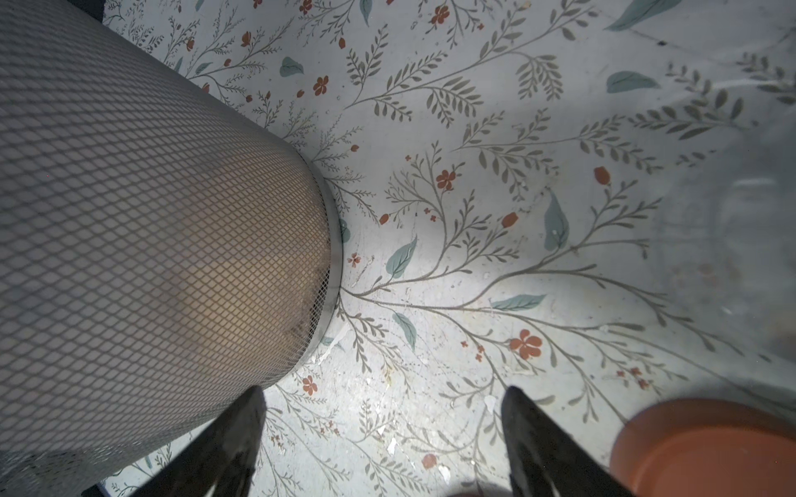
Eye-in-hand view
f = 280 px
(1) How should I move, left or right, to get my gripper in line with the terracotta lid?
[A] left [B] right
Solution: B
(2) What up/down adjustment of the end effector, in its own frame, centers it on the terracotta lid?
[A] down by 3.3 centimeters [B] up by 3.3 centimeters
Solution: A
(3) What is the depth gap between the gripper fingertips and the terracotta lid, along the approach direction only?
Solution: 0.6 centimeters
